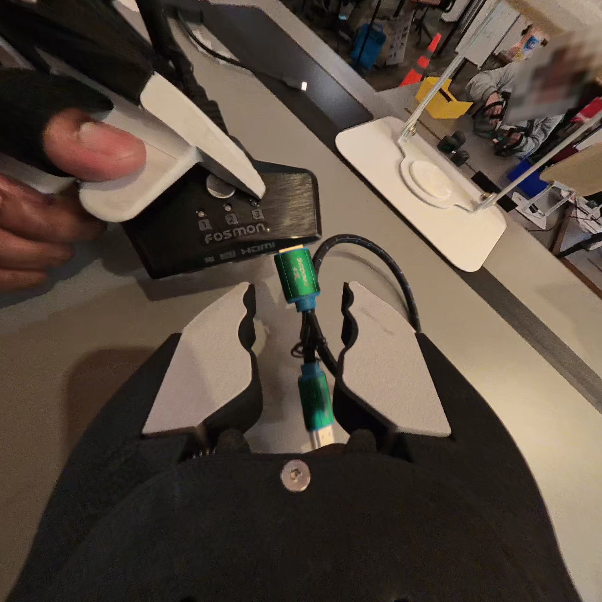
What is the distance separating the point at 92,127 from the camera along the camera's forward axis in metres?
0.09

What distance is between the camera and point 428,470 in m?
0.05

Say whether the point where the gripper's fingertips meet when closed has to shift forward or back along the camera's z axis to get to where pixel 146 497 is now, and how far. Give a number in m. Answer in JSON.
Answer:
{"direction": "back", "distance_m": 0.098}

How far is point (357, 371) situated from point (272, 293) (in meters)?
0.12

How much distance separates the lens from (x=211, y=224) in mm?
122

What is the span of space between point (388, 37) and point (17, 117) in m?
5.01

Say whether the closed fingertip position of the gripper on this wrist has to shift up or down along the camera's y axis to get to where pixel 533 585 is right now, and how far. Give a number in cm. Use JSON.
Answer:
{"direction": "down", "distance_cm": 5.1}

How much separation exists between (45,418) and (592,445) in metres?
0.41

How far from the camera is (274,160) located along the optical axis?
254 mm

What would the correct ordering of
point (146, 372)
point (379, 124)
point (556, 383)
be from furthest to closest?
point (379, 124)
point (556, 383)
point (146, 372)

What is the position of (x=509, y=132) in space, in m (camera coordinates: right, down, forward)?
(1.283, -1.036, 1.553)

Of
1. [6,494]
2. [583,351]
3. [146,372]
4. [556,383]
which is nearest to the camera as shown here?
[146,372]

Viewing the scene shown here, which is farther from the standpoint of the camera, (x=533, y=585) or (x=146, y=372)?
(x=146, y=372)

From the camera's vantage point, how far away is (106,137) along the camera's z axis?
9.1cm

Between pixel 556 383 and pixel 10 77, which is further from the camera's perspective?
pixel 556 383

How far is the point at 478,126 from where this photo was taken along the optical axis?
1623 millimetres

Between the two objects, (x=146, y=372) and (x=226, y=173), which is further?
(x=226, y=173)

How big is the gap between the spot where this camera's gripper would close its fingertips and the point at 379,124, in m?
0.33

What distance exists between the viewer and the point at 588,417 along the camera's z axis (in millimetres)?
246

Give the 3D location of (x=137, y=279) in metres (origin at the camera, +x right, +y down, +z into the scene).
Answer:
(-0.106, -0.014, 0.164)

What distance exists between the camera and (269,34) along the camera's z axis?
358 mm

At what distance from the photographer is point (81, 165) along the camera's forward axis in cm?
9.1

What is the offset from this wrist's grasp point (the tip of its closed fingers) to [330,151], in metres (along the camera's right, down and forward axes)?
(0.036, -0.165, 0.147)

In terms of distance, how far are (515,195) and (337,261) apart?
5.624 ft

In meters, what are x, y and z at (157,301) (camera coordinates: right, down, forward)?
(-0.092, 0.001, 0.162)

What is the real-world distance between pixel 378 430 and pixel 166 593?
0.05m

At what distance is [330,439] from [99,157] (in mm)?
155
